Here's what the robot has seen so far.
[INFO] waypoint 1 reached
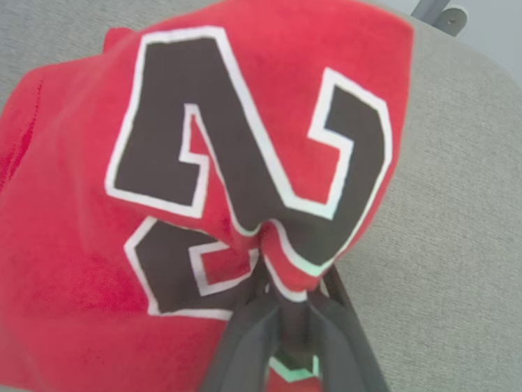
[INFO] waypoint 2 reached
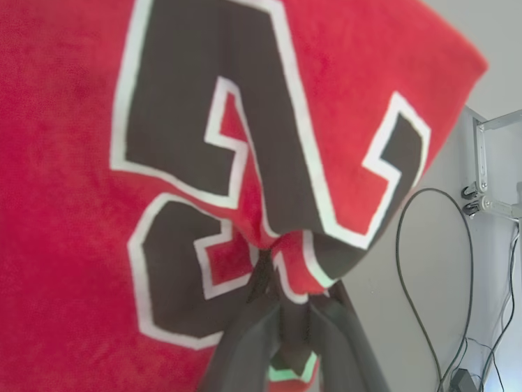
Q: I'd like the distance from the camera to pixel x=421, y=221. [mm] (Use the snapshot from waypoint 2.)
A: 803
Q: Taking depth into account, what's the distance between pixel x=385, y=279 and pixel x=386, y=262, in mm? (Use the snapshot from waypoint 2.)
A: 37
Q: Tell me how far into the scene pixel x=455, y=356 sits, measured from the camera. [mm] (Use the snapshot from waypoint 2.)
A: 787
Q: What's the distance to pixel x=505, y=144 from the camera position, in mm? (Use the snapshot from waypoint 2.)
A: 1020
